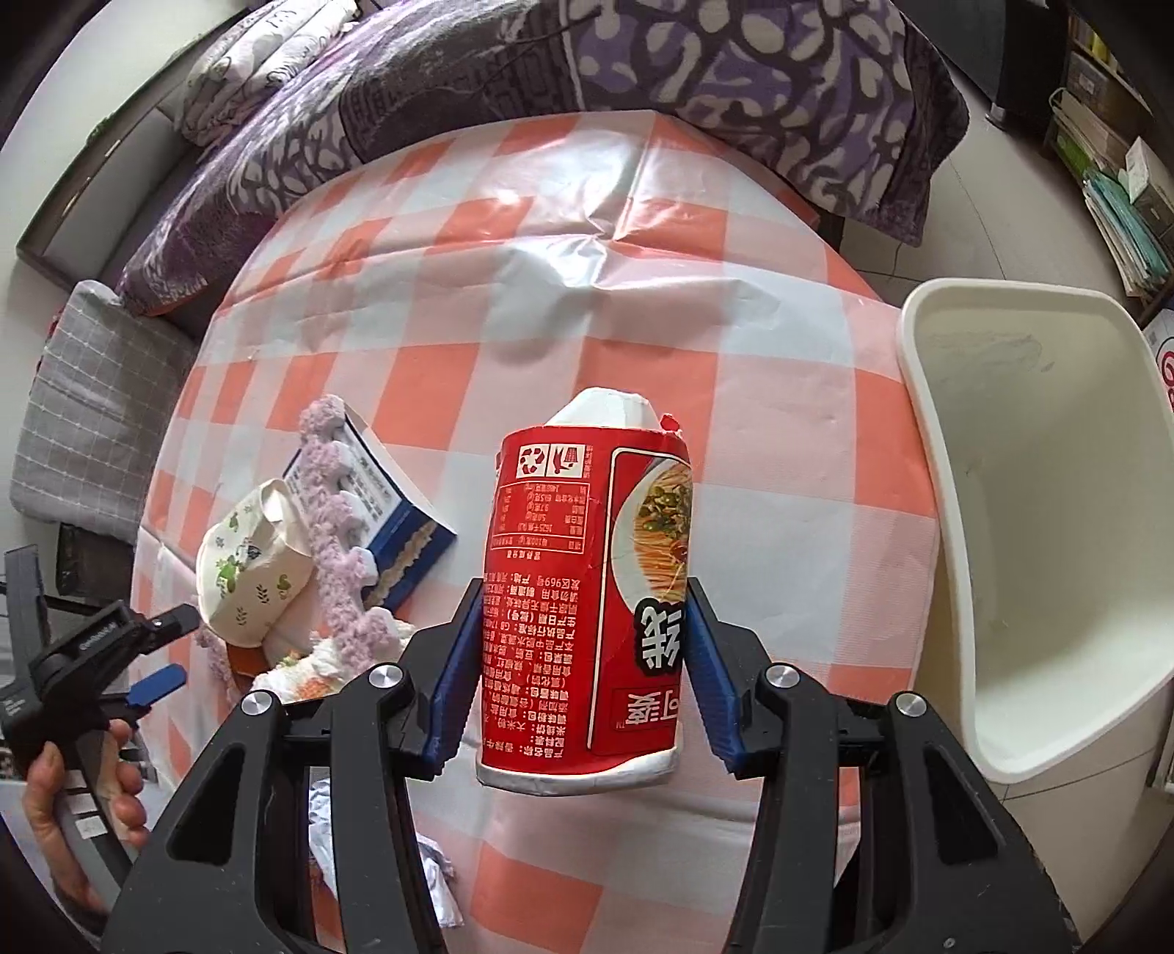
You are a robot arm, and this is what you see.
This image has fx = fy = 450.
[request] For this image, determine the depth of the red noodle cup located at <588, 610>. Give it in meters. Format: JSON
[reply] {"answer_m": 0.094}
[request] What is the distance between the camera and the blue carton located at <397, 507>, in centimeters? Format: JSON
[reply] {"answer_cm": 17.6}
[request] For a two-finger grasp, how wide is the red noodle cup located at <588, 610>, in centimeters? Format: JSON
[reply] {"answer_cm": 4.7}
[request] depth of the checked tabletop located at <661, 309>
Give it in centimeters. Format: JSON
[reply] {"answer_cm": 18.0}
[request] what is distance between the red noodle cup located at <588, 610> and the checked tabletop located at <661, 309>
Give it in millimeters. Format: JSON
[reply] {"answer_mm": 136}
